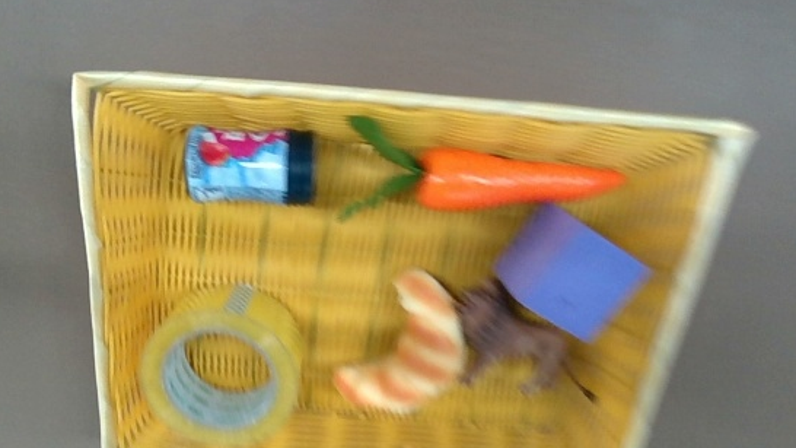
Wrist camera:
**6.7 centimetres wide hole, the tape pass or not
[A] Yes
[B] No**
[B] No

